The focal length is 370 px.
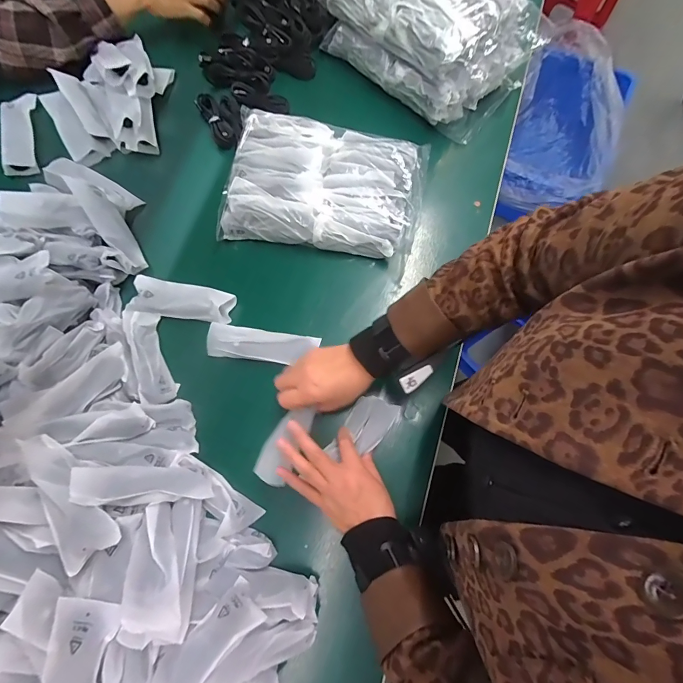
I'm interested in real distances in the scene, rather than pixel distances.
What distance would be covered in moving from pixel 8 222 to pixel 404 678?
0.740m

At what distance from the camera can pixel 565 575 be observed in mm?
184

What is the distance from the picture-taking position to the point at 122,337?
530mm

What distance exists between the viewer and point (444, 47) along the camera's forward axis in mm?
538

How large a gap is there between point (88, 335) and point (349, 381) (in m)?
0.371

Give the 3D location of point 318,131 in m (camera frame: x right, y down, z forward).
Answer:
(-0.036, -0.318, 0.569)

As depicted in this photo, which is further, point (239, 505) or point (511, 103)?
point (511, 103)

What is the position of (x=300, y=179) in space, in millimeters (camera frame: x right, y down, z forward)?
(-60, -237, 549)

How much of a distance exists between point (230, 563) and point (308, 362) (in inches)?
10.44

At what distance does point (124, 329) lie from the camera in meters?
0.537

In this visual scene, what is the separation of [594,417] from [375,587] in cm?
28.1

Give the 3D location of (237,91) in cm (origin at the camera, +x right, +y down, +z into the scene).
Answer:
(-18.3, -44.2, 66.2)

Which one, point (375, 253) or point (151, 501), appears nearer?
point (151, 501)

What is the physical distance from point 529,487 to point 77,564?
0.429 m

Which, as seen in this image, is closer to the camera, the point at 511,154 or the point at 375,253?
the point at 375,253

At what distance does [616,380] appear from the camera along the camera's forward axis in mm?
198

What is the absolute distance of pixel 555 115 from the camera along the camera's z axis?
1497mm

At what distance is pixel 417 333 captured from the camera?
40.6cm

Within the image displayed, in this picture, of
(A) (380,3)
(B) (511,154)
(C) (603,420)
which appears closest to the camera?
(C) (603,420)

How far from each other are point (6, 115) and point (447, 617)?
3.127ft

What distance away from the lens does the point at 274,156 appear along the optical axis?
22.24 inches

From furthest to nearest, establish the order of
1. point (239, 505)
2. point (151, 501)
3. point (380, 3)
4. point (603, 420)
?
point (380, 3) > point (239, 505) > point (151, 501) > point (603, 420)

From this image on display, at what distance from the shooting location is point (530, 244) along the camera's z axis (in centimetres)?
33.0
